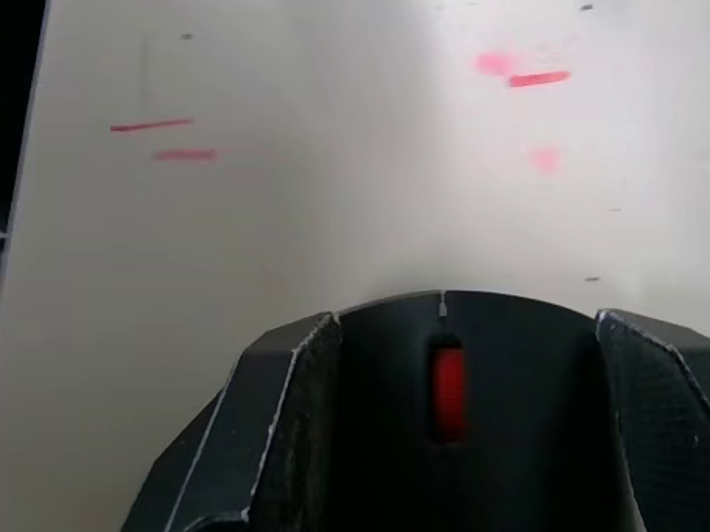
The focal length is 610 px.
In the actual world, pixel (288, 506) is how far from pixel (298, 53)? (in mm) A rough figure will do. 117
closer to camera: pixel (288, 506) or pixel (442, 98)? pixel (288, 506)
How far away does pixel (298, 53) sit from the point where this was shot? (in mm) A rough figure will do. 153
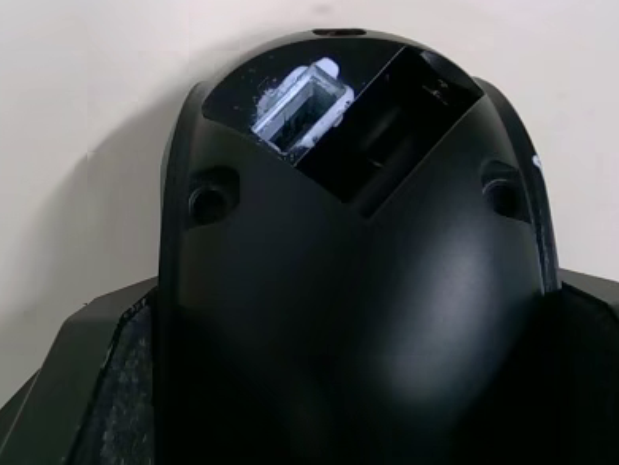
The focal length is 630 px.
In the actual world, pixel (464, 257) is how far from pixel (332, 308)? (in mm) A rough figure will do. 19
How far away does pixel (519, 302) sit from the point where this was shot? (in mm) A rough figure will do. 83
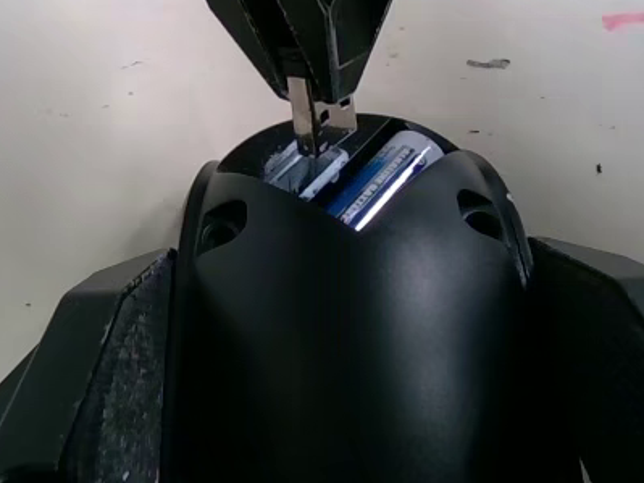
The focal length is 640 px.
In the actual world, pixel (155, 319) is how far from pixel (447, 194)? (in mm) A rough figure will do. 47
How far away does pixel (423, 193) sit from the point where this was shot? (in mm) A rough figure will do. 97
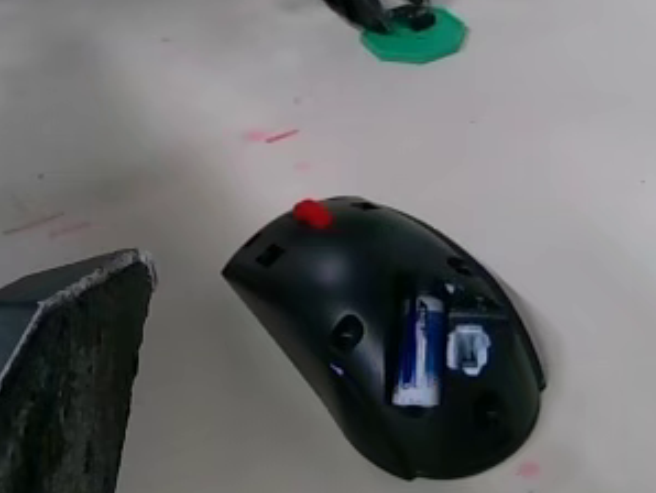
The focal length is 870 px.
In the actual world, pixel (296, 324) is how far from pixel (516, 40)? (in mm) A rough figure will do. 198
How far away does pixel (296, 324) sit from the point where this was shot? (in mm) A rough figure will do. 245
